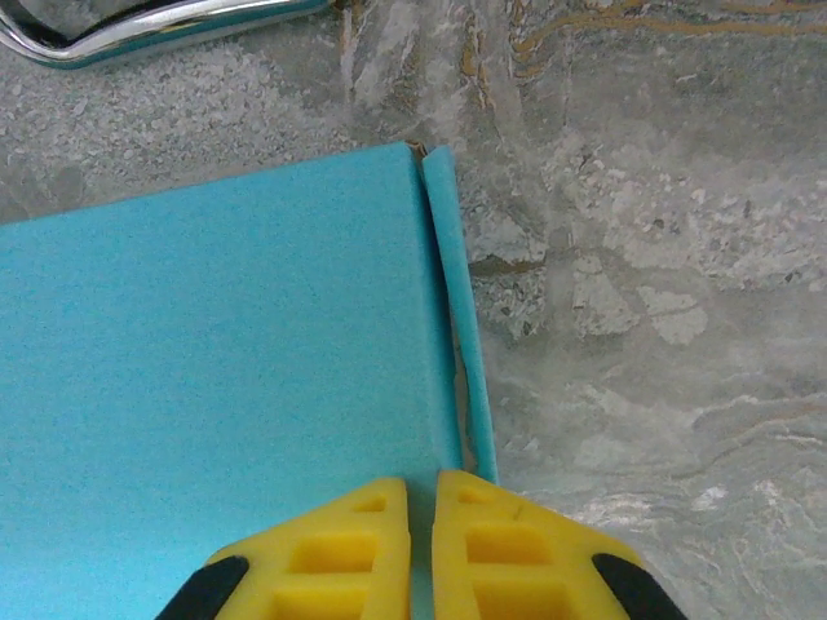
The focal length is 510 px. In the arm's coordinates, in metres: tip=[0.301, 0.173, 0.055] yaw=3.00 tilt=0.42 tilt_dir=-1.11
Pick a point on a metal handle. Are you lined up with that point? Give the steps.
Metal handle: pixel (153, 22)
Going straight down, the gripper lands at: (440, 463)
Offset right in the image ~ -0.073 m
Offset up in the image ~ 0.107 m
Image right, in the arm's axes = (cos(yaw), sin(yaw)) = (cos(3.00), sin(3.00)) = (-0.990, 0.141)
Image up, in the arm's axes = (-sin(yaw), cos(yaw)) = (-0.141, -0.990)
Move = offset right * image right + offset up * image up = -0.073 * (-0.990, 0.141) + 0.107 * (-0.141, -0.990) = (0.057, -0.116) m
New position = tip + move = (0.301, 0.173) + (0.057, -0.116) = (0.358, 0.057) m
Distance to move = sqrt(0.057**2 + (-0.116)**2) = 0.129 m
Lined up (within 0.02 m)? 0.129 >= 0.02, so no
